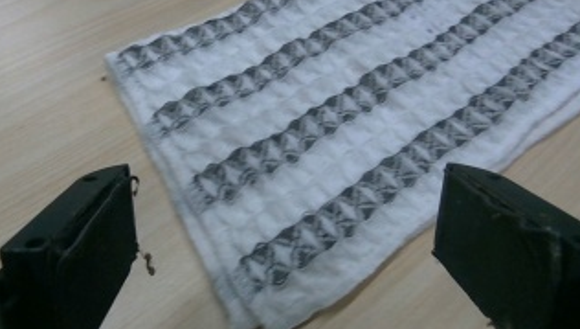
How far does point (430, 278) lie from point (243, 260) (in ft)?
0.20

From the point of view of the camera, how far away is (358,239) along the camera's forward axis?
138mm

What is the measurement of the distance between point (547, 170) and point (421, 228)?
0.195 ft

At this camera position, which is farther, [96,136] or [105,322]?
[96,136]

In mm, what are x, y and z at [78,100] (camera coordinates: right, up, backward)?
(-90, 27, -161)

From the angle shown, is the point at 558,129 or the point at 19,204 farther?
the point at 558,129

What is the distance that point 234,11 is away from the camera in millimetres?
192

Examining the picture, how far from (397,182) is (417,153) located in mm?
16

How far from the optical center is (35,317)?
2.45 inches

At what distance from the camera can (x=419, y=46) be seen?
0.613 feet

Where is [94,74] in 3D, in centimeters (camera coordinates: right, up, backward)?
(-8.7, 4.0, -16.9)

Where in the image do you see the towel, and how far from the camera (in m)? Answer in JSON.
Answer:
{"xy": [379, 102], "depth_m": 0.168}

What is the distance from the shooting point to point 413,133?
16.2cm

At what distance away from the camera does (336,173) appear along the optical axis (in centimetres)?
15.1

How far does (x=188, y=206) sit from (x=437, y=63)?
12.5 centimetres

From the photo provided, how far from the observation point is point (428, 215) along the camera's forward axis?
0.15m

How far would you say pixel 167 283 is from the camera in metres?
0.12

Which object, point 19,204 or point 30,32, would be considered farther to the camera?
point 30,32
